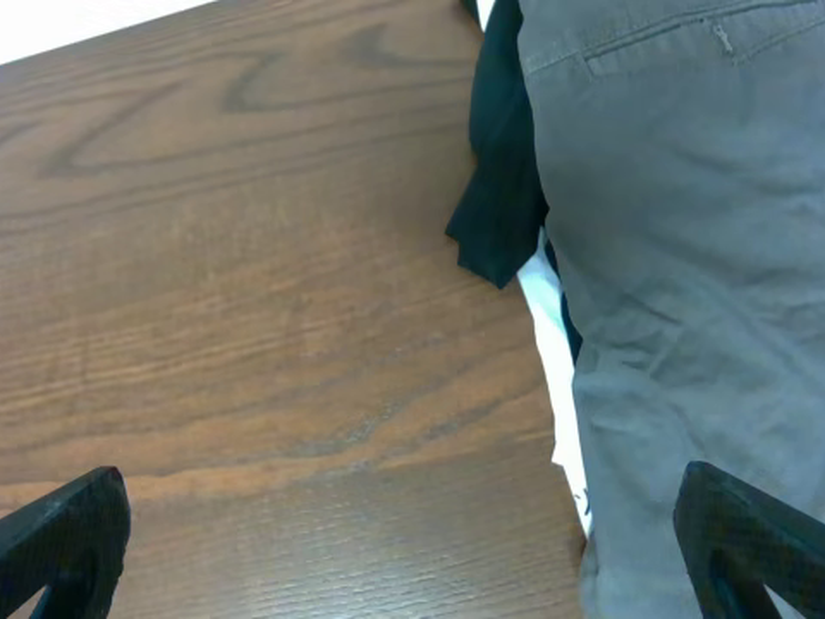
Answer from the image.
> tcp to the grey garment located at (743, 119) along the approach axis, how far
(in inches)
8.2
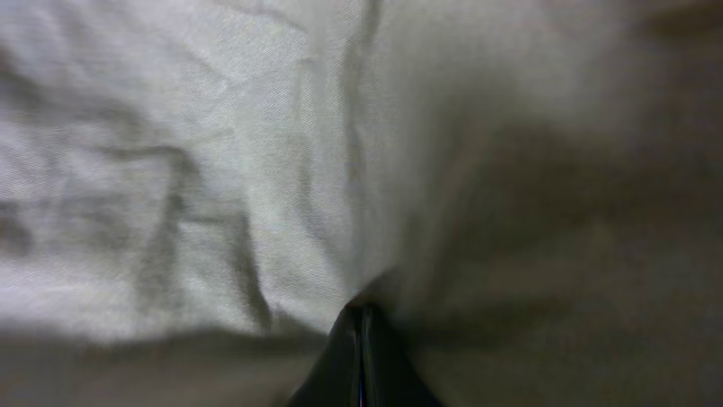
> tcp to the grey garment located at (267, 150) along the approach axis, how far
(in inches)
1.1
